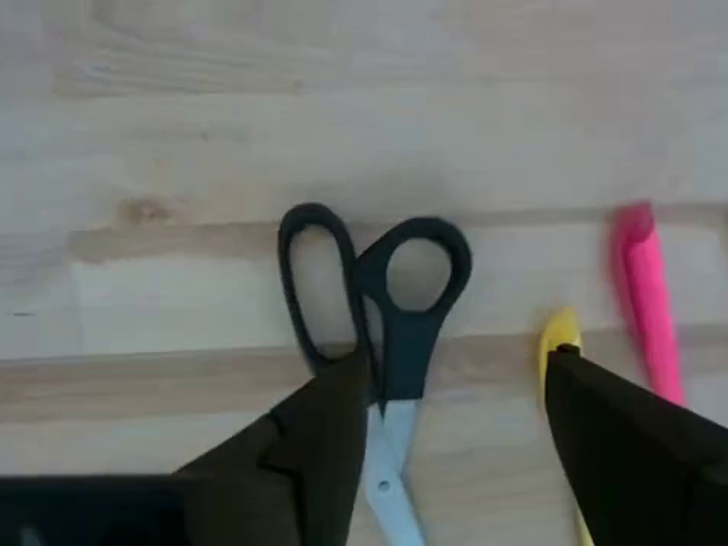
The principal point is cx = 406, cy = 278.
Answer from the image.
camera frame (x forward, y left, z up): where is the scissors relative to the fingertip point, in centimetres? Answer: (7.2, 0.9, 0.1)
